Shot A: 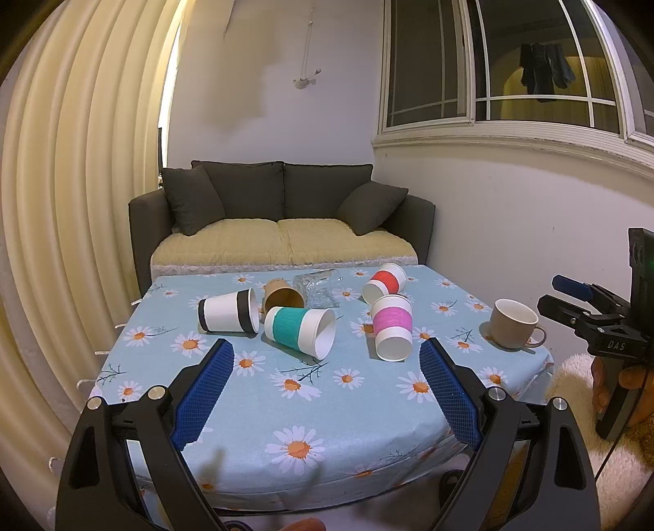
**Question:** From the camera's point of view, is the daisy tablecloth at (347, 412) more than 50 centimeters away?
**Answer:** no

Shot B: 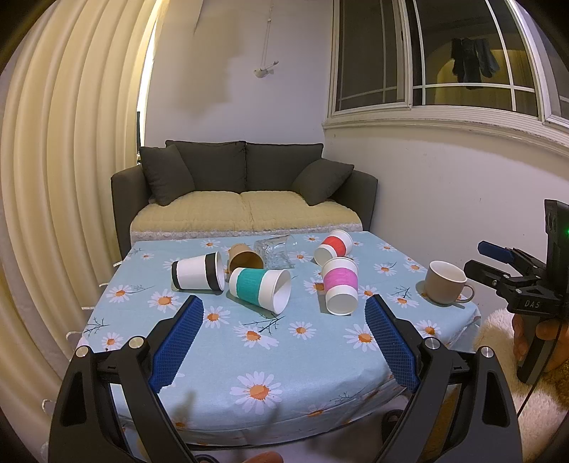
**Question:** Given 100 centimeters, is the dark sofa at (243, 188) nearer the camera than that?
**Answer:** no

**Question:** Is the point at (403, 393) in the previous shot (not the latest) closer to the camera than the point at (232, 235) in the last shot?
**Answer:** yes

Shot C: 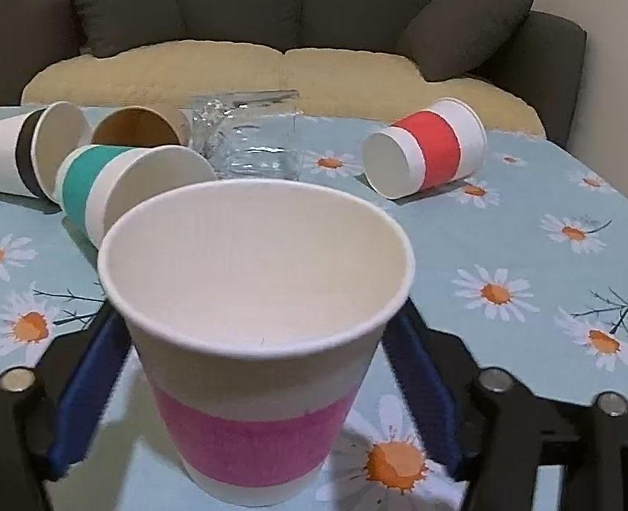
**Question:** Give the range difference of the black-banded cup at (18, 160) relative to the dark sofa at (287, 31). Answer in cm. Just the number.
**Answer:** -95.7

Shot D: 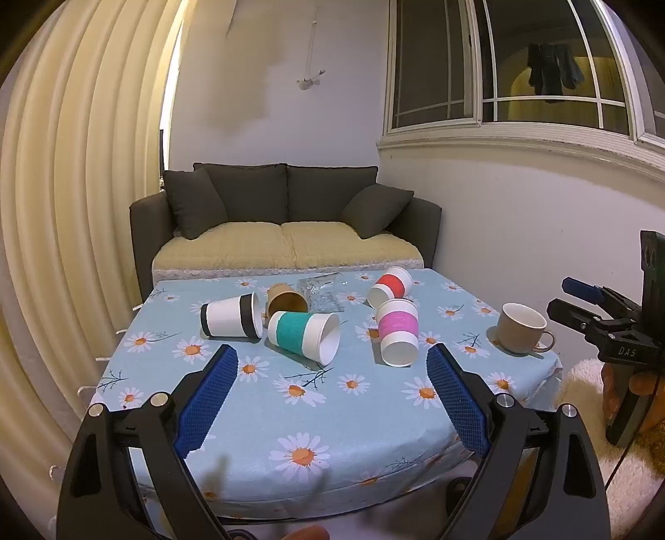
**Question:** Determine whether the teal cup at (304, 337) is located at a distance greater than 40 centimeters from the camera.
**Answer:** no

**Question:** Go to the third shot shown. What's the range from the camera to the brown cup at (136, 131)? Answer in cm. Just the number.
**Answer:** 28.3

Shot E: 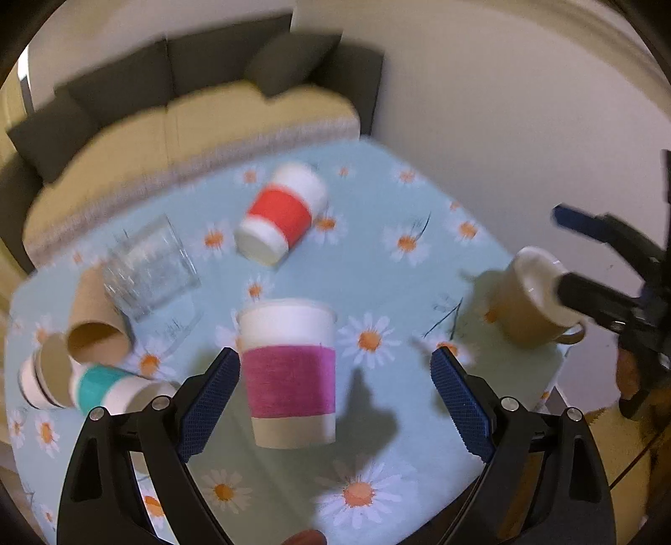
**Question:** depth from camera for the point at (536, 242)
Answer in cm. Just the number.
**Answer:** 50.3

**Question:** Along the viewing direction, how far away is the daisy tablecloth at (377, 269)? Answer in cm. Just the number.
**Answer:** 27.2

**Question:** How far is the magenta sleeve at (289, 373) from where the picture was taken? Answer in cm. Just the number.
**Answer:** 14.2

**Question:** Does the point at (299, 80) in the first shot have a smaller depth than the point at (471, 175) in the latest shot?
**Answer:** no

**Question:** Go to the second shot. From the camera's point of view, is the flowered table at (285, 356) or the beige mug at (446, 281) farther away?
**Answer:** beige mug

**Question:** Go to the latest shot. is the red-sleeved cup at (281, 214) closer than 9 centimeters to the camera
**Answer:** no

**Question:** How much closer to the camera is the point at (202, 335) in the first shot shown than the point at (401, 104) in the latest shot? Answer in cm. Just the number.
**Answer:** 28.2

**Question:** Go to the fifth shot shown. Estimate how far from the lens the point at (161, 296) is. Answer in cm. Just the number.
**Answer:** 22.1

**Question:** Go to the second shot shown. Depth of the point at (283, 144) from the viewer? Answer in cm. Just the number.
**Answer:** 155.9

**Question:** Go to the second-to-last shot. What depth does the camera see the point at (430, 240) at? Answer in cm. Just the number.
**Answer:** 112.1

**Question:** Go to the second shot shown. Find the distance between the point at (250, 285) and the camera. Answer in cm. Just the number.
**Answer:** 34.6

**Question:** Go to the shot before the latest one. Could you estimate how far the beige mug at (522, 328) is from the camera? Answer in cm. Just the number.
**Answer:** 35.2

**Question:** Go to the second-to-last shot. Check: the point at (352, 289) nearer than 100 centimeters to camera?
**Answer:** yes

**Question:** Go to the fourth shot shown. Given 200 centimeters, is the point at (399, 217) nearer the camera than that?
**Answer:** yes

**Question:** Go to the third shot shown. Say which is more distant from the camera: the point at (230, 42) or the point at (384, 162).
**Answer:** point at (230, 42)

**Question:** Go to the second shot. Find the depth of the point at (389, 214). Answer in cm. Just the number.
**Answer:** 104.8

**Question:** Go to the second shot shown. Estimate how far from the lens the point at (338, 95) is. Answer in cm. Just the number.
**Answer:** 137.0

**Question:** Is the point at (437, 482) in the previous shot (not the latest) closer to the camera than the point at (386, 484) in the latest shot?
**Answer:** no

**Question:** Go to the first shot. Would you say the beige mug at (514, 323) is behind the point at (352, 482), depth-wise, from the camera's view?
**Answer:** yes

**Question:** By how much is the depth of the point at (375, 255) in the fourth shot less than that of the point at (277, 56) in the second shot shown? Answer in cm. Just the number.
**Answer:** 21.7

